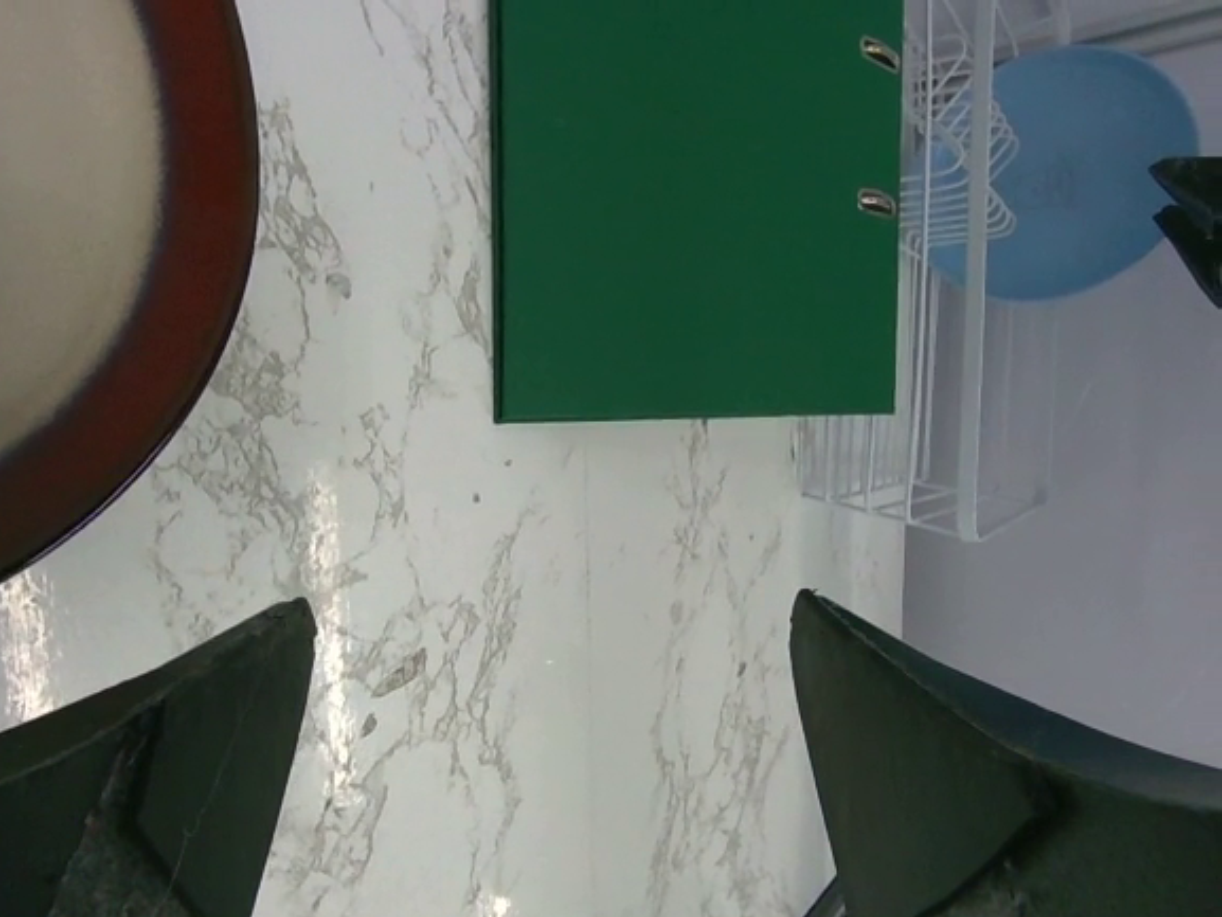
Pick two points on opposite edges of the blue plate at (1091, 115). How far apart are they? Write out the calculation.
Actual size ~ 17.9 cm
Edges: (1090, 287), (1098, 48)
Apparent size = sqrt((1098 - 1090)**2 + (287 - 48)**2) = 239 px
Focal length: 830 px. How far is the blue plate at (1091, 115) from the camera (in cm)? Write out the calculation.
Depth = focal length * actual size / apparent size = 830 * 17.9 / 239 = 62.2 cm
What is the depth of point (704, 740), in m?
0.48
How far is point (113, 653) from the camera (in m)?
0.21
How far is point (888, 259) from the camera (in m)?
0.47
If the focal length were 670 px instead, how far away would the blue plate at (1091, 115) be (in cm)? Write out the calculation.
Depth = focal length * actual size / apparent size = 670 * 17.9 / 239 = 50.2 cm
